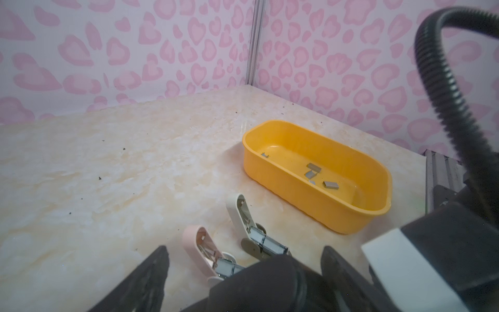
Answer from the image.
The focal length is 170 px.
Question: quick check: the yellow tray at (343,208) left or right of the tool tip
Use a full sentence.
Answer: Relative to the end effector, the yellow tray at (343,208) falls on the right.

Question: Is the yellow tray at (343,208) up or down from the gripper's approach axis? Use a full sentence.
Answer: In gripper coordinates, pointing straight at the yellow tray at (343,208) requires the gripper to move down.

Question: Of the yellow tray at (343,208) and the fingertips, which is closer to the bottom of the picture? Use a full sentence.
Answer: The fingertips are nearer the bottom of the picture than the yellow tray at (343,208).

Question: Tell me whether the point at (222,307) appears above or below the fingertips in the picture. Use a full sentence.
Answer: The point at (222,307) appears below the fingertips in the picture.

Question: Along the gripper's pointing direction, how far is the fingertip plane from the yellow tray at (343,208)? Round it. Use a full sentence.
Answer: The forward offset of the yellow tray at (343,208) from the gripper's fingertips along the approach axis is 11 centimeters.

